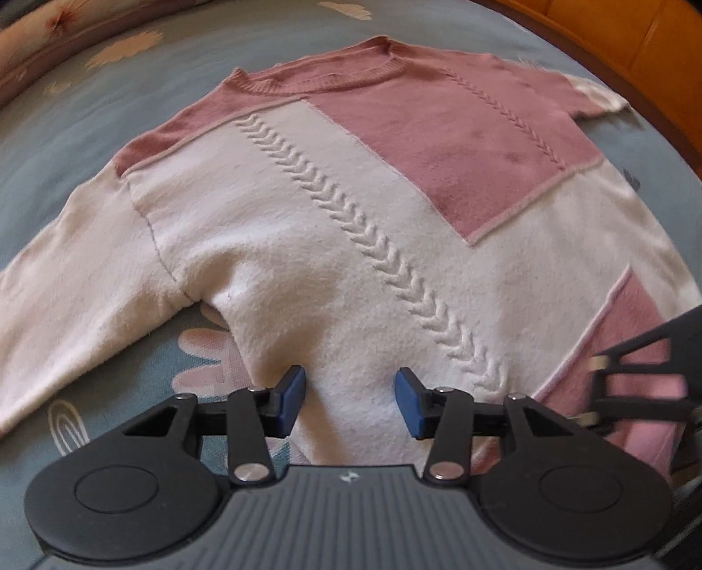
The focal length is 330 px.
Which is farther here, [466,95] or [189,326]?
[466,95]

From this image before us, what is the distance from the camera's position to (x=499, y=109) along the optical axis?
11.81 inches

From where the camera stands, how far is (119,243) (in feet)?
0.59

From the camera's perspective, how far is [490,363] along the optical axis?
0.17 meters

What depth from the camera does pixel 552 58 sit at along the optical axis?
1.590 feet

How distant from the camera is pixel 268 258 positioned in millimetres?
182

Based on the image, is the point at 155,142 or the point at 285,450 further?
the point at 155,142

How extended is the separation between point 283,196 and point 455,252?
117 mm

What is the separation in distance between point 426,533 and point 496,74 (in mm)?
488

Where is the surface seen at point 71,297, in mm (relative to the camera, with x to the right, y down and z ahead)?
(-180, 7, 157)

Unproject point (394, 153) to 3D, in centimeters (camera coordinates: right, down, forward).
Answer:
(3.3, -10.2, 23.9)

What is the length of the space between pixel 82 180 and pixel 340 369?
271mm

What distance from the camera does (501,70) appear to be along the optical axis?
1.177ft

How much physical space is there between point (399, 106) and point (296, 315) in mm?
223

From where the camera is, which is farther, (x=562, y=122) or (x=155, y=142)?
(x=562, y=122)

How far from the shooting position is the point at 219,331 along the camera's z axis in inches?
6.54

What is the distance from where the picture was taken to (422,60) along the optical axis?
0.34 m
